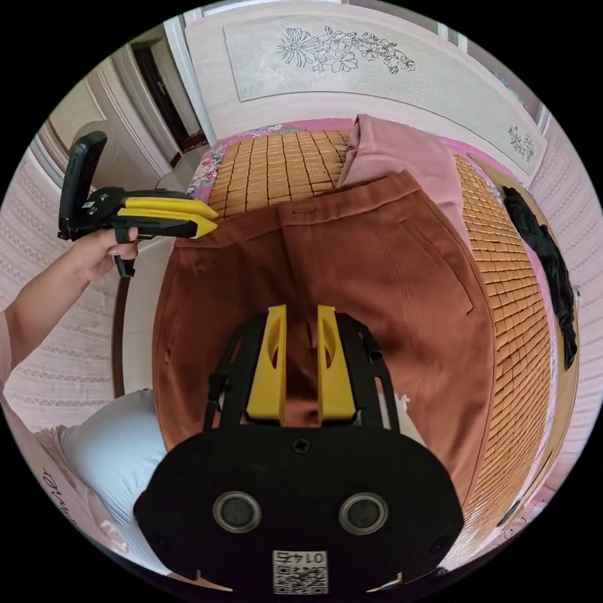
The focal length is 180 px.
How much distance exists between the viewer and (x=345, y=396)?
0.064 meters

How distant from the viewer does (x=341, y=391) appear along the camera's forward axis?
0.215 feet

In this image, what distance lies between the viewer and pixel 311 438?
0.045 meters

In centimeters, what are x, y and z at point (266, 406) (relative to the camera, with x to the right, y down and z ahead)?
(-1.4, 3.8, 6.1)

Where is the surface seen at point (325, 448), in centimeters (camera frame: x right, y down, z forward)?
(0.7, 4.2, 4.2)

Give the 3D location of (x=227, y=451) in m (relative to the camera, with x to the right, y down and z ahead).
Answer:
(-0.023, 0.044, 0.040)

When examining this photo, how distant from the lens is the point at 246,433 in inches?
1.80

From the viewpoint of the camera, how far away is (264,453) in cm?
4.1

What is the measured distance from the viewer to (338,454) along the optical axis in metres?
0.040

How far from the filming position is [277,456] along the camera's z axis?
40 mm

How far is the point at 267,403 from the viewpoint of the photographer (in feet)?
0.203

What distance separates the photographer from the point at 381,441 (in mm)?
42
